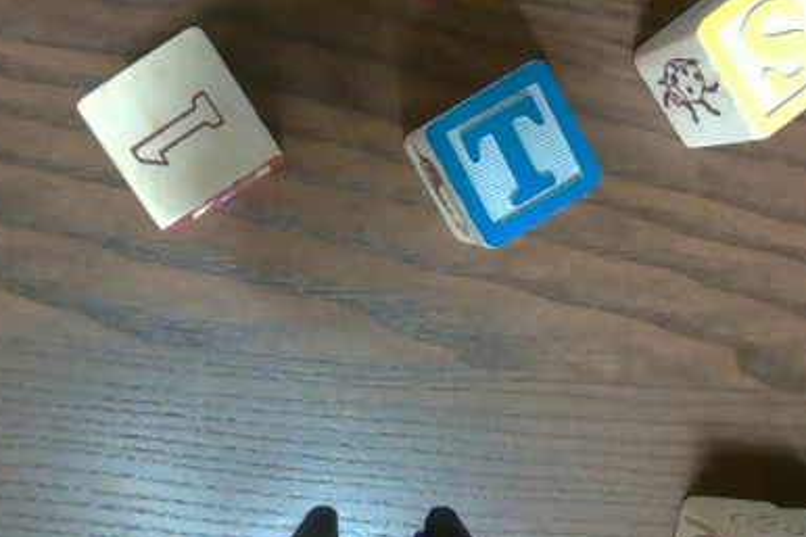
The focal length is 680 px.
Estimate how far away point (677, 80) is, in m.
0.162
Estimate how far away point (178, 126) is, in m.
0.136
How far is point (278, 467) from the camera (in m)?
0.181
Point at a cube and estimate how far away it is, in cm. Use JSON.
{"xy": [182, 132], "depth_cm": 13.6}
